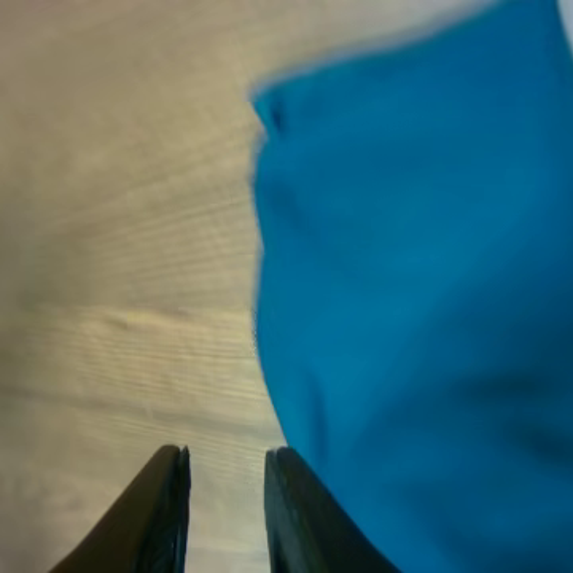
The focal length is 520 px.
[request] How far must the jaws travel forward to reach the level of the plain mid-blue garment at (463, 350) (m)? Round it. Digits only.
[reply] 0.14
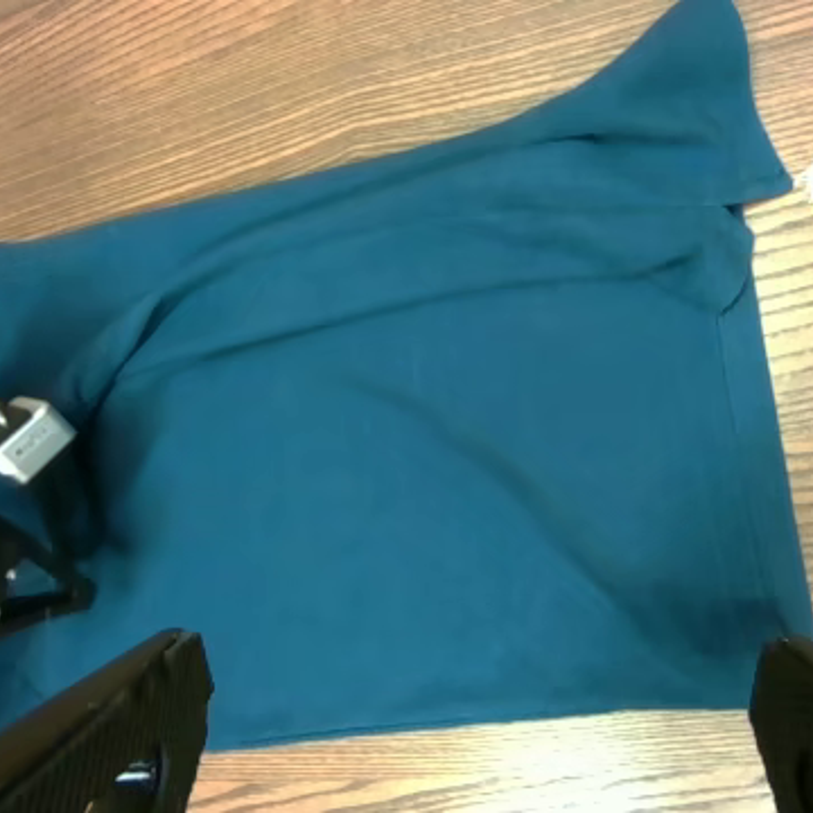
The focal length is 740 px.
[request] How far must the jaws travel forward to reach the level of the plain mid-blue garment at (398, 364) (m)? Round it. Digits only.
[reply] 0.33
